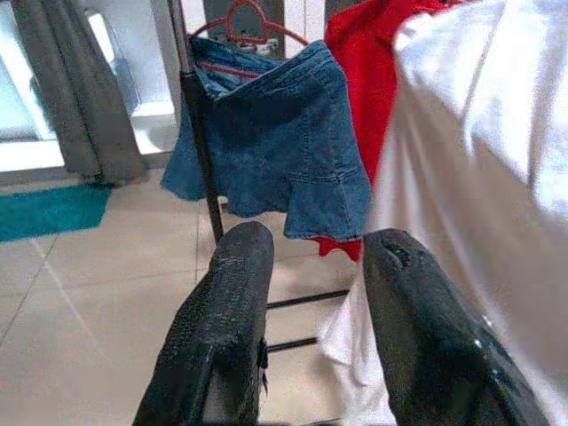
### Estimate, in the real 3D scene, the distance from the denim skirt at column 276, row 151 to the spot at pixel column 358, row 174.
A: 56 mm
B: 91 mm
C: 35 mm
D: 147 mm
D

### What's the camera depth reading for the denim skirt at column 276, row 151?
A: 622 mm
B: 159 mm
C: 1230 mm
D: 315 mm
A

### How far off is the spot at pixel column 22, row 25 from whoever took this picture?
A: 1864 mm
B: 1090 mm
B

